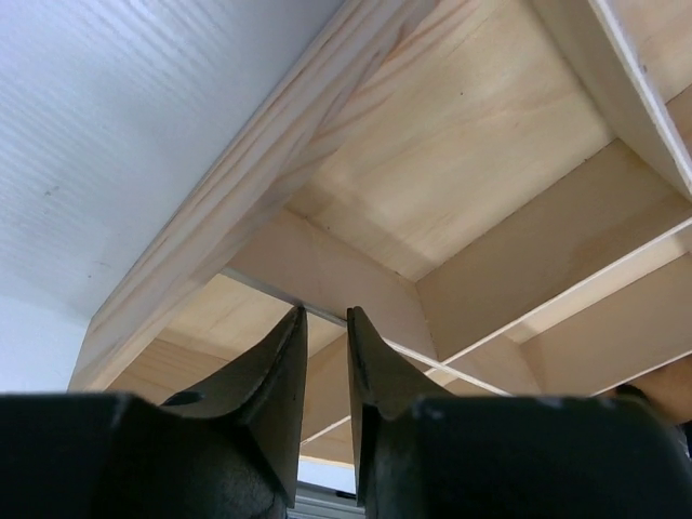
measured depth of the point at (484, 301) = 0.185 meters
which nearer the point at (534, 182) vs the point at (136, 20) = the point at (136, 20)
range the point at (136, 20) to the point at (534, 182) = 0.155 meters
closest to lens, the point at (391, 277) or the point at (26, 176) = the point at (26, 176)
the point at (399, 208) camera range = 0.179 meters
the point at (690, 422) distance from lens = 0.267 meters
